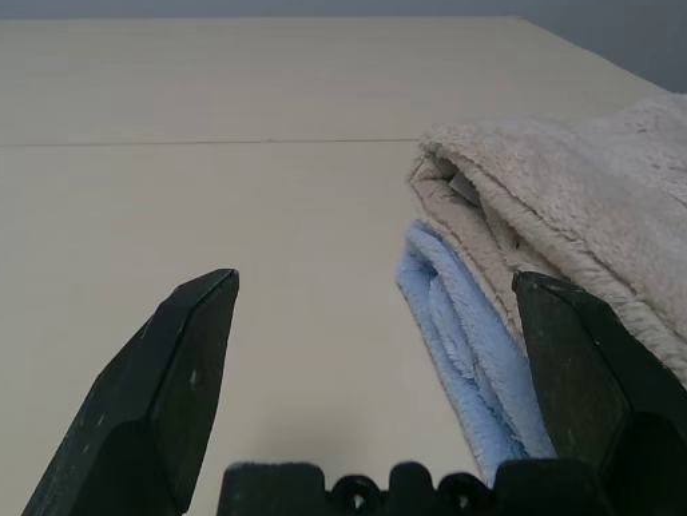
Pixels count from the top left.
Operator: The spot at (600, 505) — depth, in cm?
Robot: About 6.3 cm.
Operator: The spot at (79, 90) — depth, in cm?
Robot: About 51.9 cm.
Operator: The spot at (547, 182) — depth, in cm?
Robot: About 17.3 cm.
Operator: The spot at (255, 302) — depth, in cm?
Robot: About 24.0 cm.
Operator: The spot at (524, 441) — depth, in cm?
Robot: About 14.1 cm.
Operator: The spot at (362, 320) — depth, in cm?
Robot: About 23.2 cm.
